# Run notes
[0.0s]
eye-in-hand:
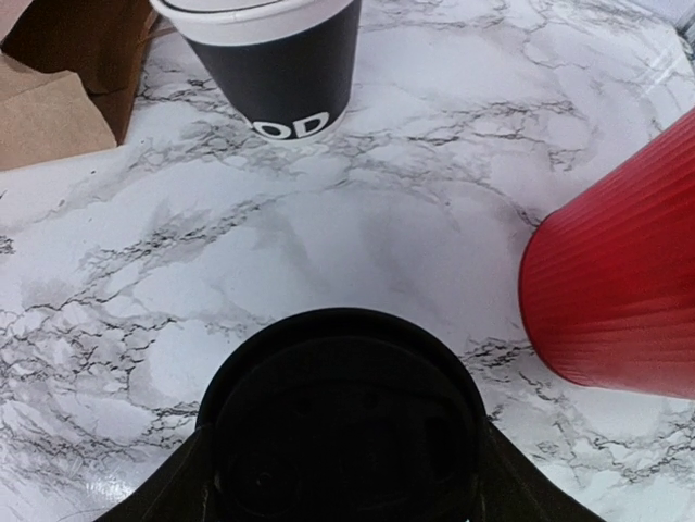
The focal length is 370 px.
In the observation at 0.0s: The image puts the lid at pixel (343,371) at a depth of 92 millimetres.
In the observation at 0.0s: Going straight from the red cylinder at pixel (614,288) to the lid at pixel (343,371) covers 98 millimetres.
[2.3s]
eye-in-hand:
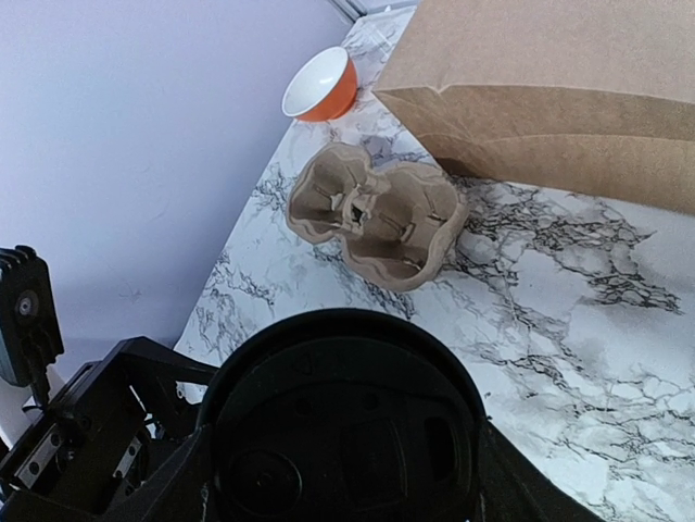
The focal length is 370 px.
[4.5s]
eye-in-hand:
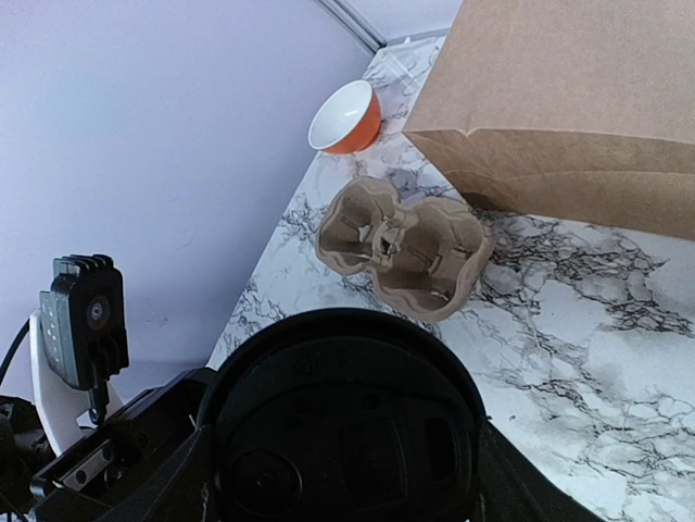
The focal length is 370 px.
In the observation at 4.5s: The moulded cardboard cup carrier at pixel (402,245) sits 333 millimetres from the camera.
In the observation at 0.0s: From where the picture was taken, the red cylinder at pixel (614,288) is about 106 millimetres away.
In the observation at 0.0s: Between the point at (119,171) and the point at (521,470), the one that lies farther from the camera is the point at (119,171).
